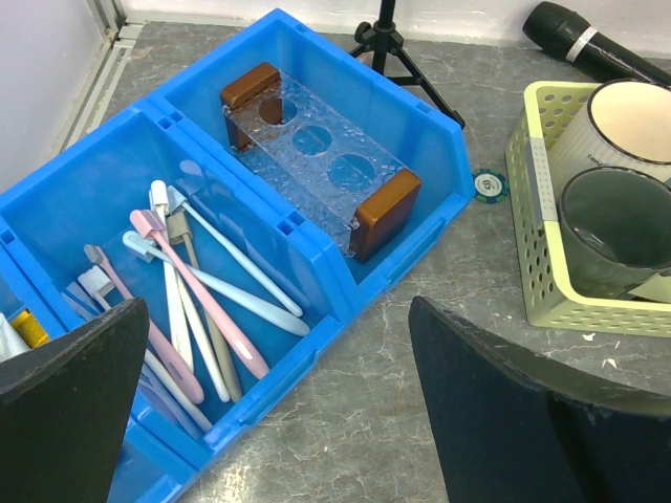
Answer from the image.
Measured point to point, the blue divided bin located at (416, 133) and the pink toothbrush located at (148, 225) are 23.5 centimetres apart.
The actual length of the blue divided bin located at (416, 133) is close to 24.8 centimetres.
The distance between the lens and the pink toothbrush located at (148, 225) is 38.4 centimetres.
